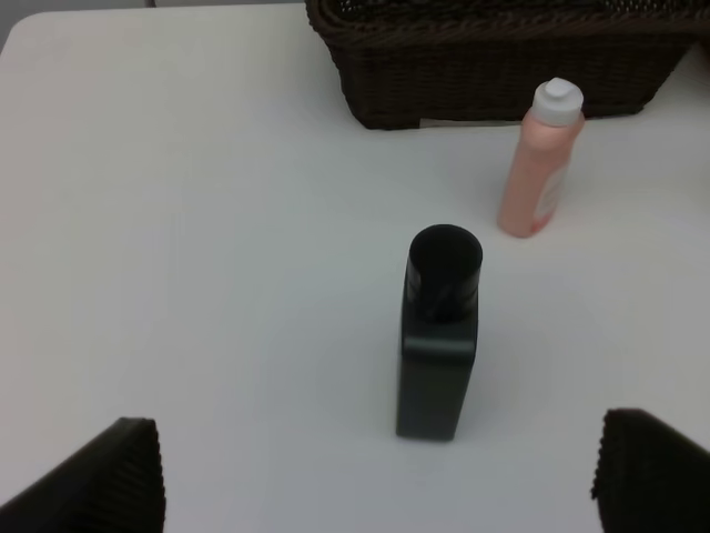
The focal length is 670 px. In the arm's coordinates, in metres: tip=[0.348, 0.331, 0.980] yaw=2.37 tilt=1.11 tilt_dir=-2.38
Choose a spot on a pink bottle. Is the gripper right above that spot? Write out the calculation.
Pink bottle: at (553, 122)
Where the gripper would land: below the image
Gap right in the image ≈ 0.115 m
Gap up in the image ≈ 0.252 m
Image right, in the arm's axes = (cos(yaw), sin(yaw)) = (cos(2.37), sin(2.37)) = (-0.717, 0.697)
Image up, in the arm's axes = (-sin(yaw), cos(yaw)) = (-0.697, -0.717)
Move = gap right · image right + gap up · image up = 0.115 · (-0.717, 0.697) + 0.252 · (-0.697, -0.717) = (-0.258, -0.101) m
New position = tip + move = (0.348, 0.331) + (-0.258, -0.101) = (0.090, 0.230) m
Distance to move = √((-0.258)² + (-0.101)²) = 0.277 m
Lined up (within 0.02 m)? 0.277 ≥ 0.02, so no
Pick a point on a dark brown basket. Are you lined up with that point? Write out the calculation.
Dark brown basket: at (415, 60)
Where the gripper would land: below the image
Gap right in the image ≈ 0.047 m
Gap up in the image ≈ 0.358 m
Image right, in the arm's axes = (cos(yaw), sin(yaw)) = (cos(2.37), sin(2.37)) = (-0.717, 0.697)
Image up, in the arm's axes = (-sin(yaw), cos(yaw)) = (-0.697, -0.717)
Move = gap right · image right + gap up · image up = 0.047 · (-0.717, 0.697) + 0.358 · (-0.697, -0.717) = (-0.283, -0.224) m
New position = tip + move = (0.348, 0.331) + (-0.283, -0.224) = (0.065, 0.107) m
Distance to move = √((-0.283)² + (-0.224)²) = 0.361 m
Lined up (within 0.02 m)? 0.361 ≥ 0.02, so no
